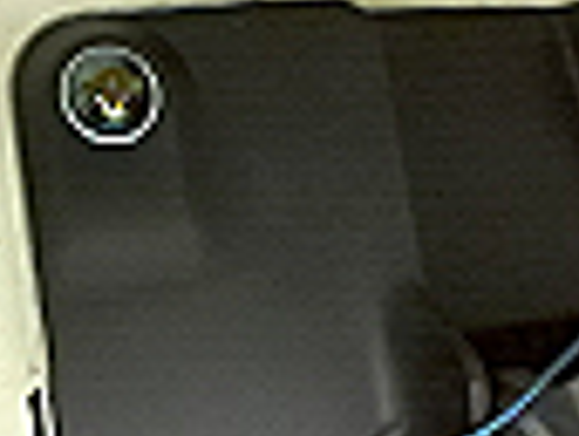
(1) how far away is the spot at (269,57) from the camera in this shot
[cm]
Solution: 37.7 cm from the camera.
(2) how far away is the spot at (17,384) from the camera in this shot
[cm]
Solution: 59.1 cm from the camera.
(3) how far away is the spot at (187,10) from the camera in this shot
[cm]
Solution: 37.2 cm from the camera.
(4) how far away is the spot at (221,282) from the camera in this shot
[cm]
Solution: 34.8 cm from the camera.
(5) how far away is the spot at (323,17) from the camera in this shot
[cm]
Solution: 38.9 cm from the camera.
